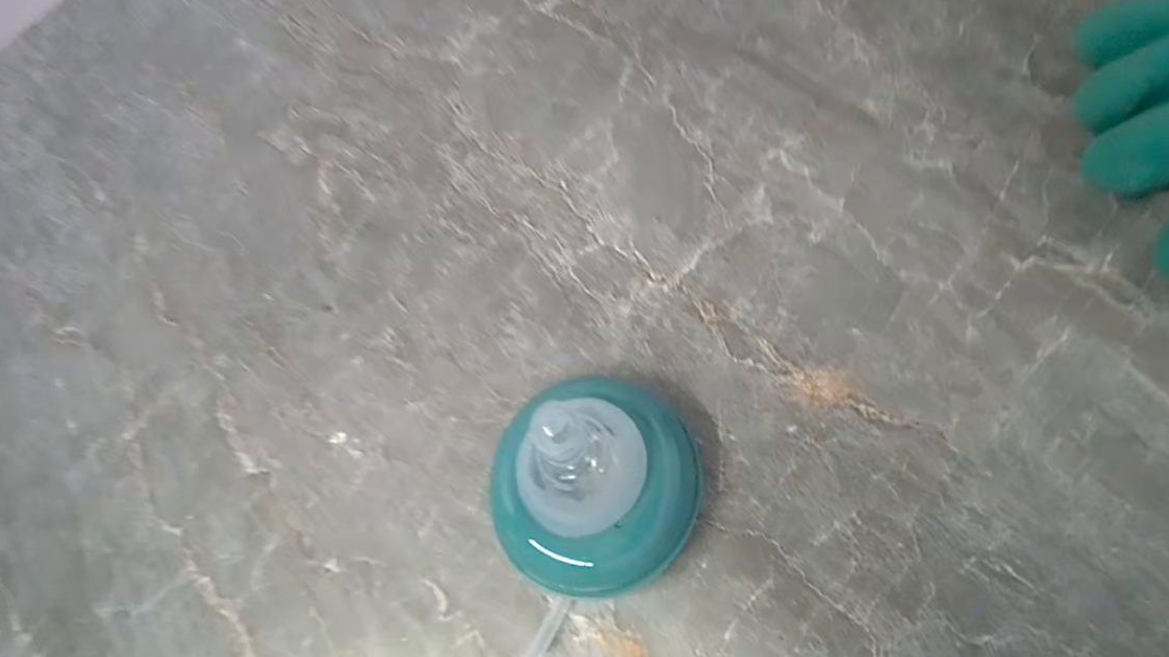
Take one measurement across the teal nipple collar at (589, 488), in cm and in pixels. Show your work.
Actual size ≈ 6.4 cm
Edges: (491, 488), (700, 488)
Apparent size = 700 − 491 = 209 px
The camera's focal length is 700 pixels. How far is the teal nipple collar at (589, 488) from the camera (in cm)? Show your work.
Depth = focal length × actual size / apparent size = 700 × 6.4 / 209 = 21.4 cm
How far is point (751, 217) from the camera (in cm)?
24.9
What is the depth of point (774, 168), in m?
0.253
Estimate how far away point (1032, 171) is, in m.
0.230
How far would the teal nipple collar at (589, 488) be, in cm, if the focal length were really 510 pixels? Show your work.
Depth = focal length × actual size / apparent size = 510 × 6.4 / 209 = 15.6 cm
